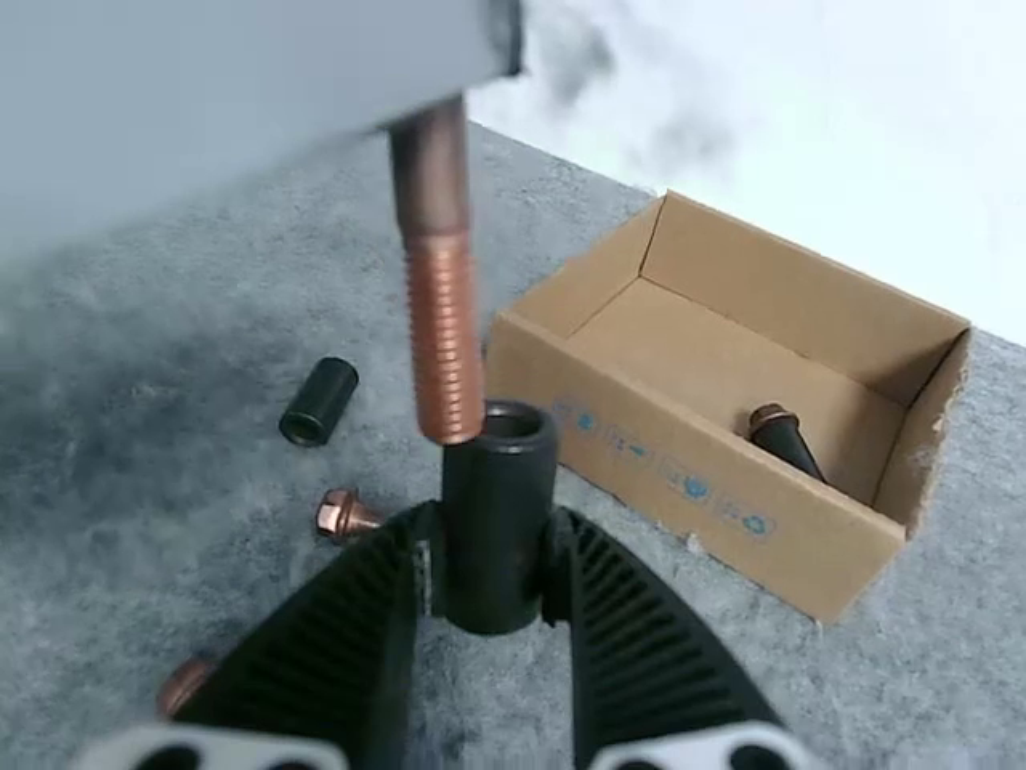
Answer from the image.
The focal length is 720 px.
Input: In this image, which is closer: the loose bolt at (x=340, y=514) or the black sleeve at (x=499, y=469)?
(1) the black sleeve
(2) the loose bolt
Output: 1
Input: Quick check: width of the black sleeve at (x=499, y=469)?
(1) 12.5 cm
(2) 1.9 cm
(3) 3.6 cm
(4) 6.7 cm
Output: 2
